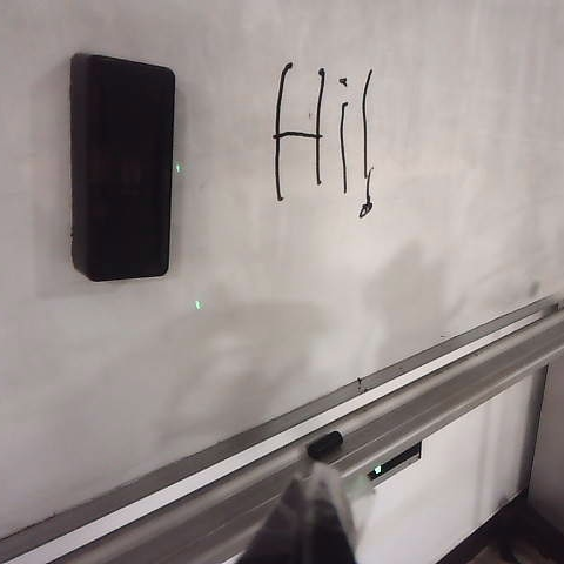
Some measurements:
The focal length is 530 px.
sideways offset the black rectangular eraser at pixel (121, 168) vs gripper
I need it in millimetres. 127 mm to the left
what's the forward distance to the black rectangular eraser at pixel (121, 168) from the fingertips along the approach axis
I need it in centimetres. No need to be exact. 23 cm
